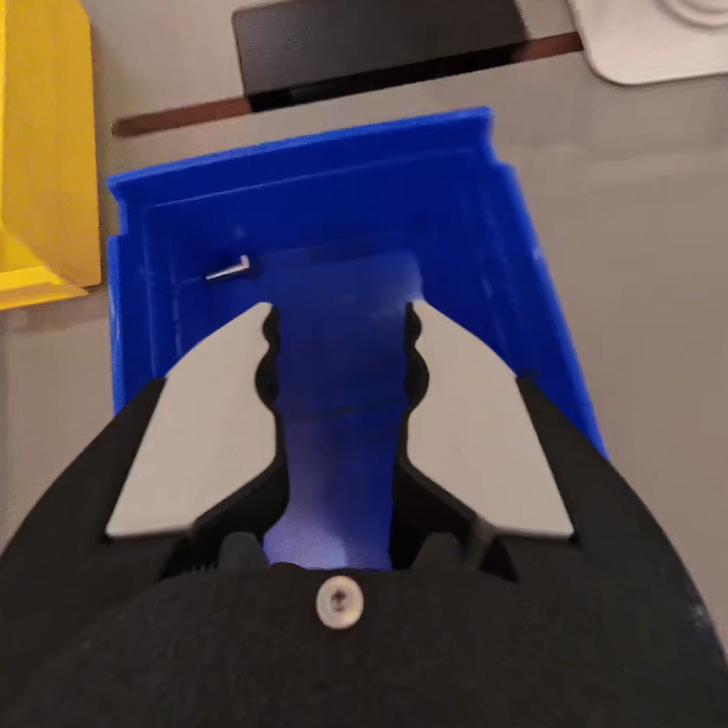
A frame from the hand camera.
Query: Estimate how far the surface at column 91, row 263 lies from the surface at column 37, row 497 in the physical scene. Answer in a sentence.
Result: As the crow flies, the surface at column 37, row 497 to the surface at column 91, row 263 is 171 millimeters.
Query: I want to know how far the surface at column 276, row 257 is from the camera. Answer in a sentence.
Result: From the viewpoint of this photo, the surface at column 276, row 257 is 292 millimeters away.
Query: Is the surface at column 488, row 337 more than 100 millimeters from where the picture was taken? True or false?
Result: True
